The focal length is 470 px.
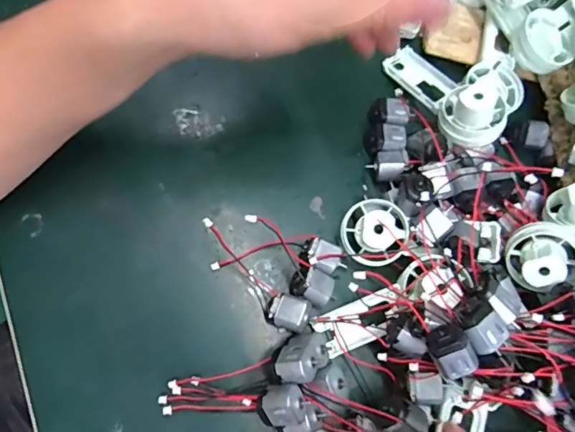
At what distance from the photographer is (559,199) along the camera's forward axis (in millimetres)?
292

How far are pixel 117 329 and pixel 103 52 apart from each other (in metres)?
0.16

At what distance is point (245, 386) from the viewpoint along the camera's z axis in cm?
26.8

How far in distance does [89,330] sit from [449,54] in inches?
11.80

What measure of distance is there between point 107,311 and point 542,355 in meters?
0.24

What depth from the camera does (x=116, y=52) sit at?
19.3 cm

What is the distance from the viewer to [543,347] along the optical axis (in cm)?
23.7

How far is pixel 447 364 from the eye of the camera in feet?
0.74

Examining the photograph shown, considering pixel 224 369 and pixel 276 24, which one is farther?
pixel 224 369

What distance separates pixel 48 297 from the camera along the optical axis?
275mm

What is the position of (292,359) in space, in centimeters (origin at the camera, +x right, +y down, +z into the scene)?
(0.3, 7.5, 24.4)

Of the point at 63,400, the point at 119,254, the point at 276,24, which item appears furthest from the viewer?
the point at 119,254

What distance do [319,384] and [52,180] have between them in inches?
7.80

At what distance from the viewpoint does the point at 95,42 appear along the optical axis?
0.619 ft

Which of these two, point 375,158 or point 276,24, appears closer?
point 276,24

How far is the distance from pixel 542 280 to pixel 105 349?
0.828ft

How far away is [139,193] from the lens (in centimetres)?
29.3

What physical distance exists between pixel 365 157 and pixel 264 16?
154mm

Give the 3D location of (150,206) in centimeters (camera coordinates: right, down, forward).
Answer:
(-8.6, -0.6, 29.3)

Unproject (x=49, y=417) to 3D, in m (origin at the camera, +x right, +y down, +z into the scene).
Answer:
(-0.130, 0.110, 0.256)

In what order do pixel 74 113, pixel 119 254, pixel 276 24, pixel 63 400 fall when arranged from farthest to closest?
1. pixel 119 254
2. pixel 63 400
3. pixel 74 113
4. pixel 276 24

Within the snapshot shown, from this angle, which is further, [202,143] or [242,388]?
[202,143]

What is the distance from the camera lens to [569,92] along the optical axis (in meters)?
0.31
